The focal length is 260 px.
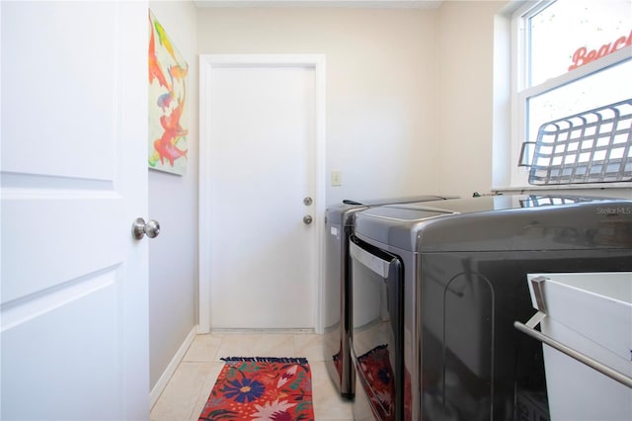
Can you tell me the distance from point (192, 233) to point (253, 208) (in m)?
0.47

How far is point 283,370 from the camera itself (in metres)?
1.54

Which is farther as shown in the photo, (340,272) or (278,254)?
(278,254)

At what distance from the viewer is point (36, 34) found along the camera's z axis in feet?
1.51

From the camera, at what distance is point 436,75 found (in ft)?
6.59

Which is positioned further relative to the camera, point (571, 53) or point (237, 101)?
point (237, 101)

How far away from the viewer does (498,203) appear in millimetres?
765

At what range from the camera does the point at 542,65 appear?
140 centimetres

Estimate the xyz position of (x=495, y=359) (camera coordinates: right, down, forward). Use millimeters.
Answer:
(435, 360, 638)

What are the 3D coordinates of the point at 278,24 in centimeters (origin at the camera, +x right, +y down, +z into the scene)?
(-28, -139, 196)

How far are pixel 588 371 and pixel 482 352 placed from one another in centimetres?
19

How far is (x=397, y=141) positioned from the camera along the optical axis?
2.02 metres

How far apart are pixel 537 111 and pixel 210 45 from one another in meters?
2.15

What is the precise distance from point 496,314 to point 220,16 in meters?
2.42

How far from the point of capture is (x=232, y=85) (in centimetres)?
198

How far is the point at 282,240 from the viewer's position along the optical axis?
6.59 feet

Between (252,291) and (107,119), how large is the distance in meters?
1.60

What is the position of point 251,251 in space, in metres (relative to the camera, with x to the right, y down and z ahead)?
(-0.49, 0.31, 2.00)

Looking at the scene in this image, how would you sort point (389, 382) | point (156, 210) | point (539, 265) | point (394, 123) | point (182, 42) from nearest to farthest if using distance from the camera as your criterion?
point (539, 265) < point (389, 382) < point (156, 210) < point (182, 42) < point (394, 123)

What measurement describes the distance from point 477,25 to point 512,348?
185 cm

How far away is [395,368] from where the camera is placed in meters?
0.71

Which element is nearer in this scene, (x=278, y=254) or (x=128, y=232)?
(x=128, y=232)

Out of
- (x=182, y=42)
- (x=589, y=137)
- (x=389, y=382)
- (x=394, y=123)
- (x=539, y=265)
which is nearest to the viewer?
(x=539, y=265)
